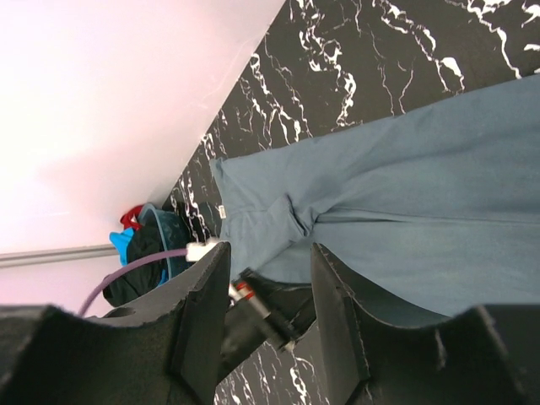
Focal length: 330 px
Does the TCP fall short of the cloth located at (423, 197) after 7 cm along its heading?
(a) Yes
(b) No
a
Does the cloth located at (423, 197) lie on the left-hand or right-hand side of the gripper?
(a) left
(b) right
b
